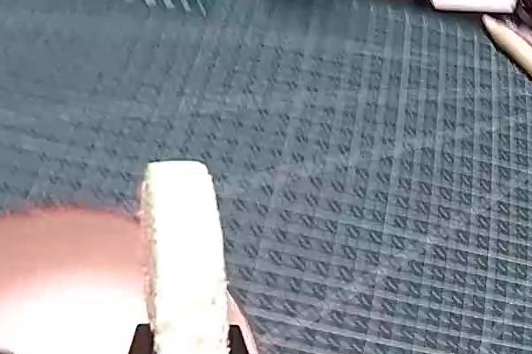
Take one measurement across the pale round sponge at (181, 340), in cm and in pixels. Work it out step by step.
True size ≈ 1.3 cm
Edges: (153, 341), (228, 339)
Apparent size = √((228 − 153)² + (341 − 339)²) = 75 px
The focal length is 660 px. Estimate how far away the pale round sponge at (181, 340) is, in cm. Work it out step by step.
Distance = focal length × true size / apparent size = 660 × 1.3 / 75 = 11.4 cm
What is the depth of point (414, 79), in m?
0.306
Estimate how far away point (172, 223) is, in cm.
12.5
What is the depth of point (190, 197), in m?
0.128
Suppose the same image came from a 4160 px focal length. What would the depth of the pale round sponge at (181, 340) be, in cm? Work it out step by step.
Distance = focal length × true size / apparent size = 4160 × 1.3 / 75 = 72.1 cm
